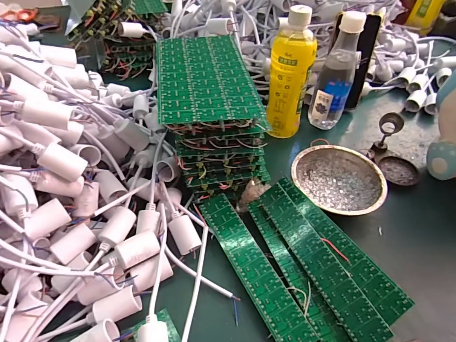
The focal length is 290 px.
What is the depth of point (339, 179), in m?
0.407
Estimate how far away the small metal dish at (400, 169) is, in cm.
47.2
